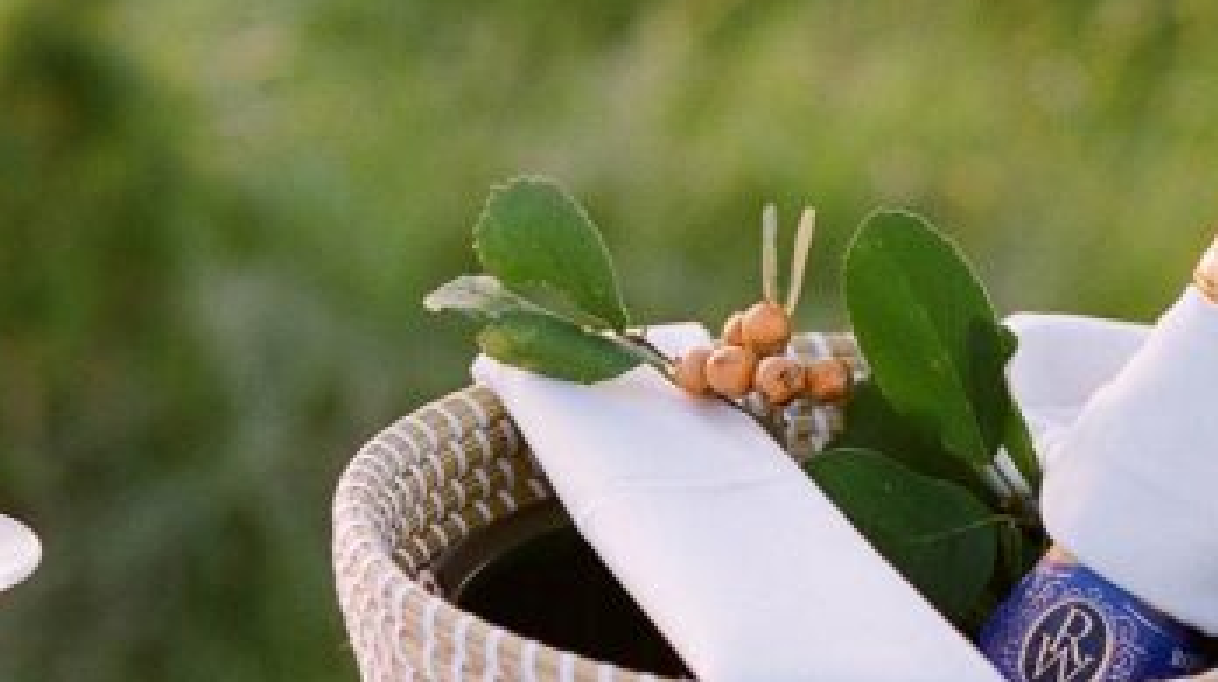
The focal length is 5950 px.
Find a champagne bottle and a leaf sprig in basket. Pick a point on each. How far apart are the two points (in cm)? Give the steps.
Champagne bottle: at (1198, 452), depth: about 130.5 cm
Leaf sprig in basket: at (799, 389), depth: about 136.0 cm
Difference across the image: about 8.8 cm
Depth difference = 136.0 - 130.5 = 5.5 cm
Straight-line distance = sqrt(difference across the image^2 + depth difference^2) = sqrt(8.8^2 + 5.5^2) = 10.4 cm
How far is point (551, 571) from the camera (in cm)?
140.4
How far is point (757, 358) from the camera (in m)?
1.358
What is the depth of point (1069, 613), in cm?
133.1
